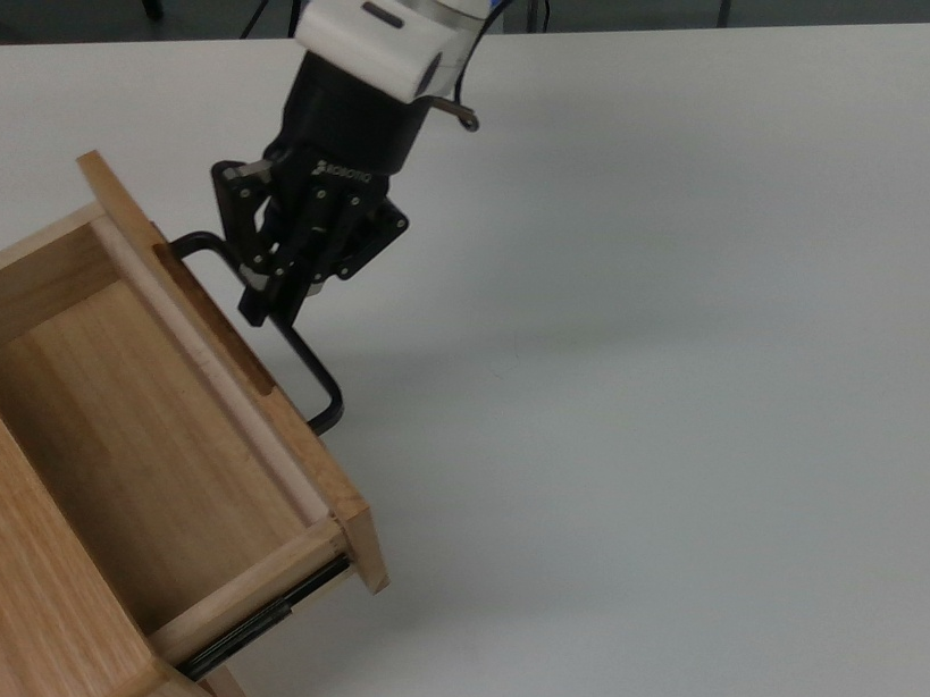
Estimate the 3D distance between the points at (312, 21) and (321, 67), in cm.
6.5
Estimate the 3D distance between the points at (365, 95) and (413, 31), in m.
0.056
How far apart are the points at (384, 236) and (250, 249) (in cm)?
9.2
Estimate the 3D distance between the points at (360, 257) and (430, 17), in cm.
17.3
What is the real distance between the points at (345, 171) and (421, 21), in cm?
11.3
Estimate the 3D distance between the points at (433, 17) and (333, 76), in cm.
6.5
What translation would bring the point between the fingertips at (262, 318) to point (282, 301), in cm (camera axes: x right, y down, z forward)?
1.3, -1.1, -0.1
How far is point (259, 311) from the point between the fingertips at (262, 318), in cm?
2.1
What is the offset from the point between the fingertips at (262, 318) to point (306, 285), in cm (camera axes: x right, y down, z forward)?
3.0, -2.0, -1.2
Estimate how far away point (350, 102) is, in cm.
54.7
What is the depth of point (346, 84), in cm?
54.3
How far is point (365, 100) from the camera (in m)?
0.547
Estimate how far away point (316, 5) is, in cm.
48.3
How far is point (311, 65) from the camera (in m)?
0.555
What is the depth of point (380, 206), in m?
0.638
